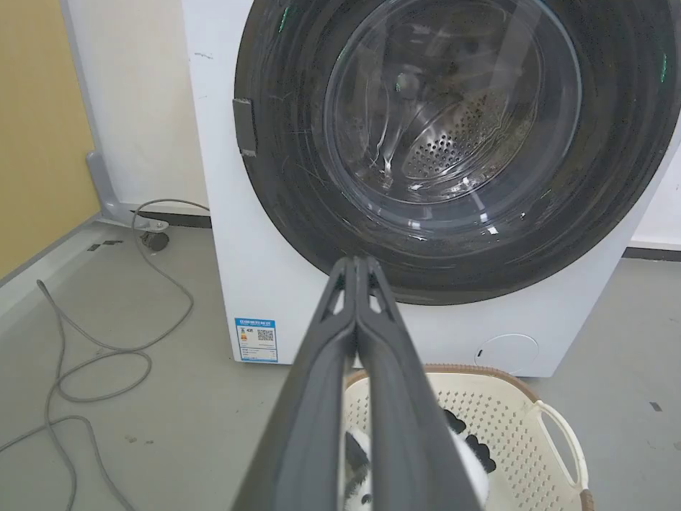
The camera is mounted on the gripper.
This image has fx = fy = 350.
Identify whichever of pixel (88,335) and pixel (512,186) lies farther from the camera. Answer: Pixel (88,335).
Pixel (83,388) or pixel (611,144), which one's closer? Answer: Pixel (611,144).
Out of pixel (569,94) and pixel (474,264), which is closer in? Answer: Pixel (569,94).
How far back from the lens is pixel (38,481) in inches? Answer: 20.5 inches.
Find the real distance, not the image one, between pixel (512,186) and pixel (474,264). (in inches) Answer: 4.8 inches.
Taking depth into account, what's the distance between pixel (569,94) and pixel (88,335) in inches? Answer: 37.2 inches.
